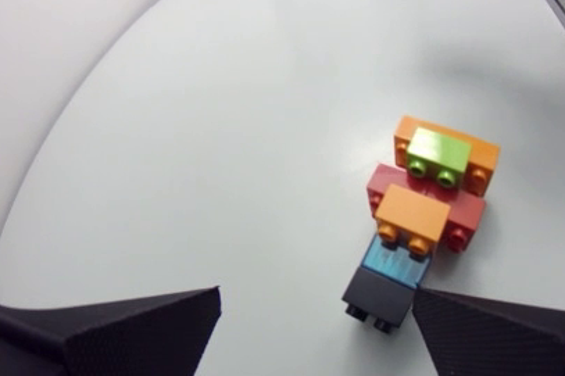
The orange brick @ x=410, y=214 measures 2.1 centimetres across.
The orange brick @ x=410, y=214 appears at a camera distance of 13.8 centimetres.
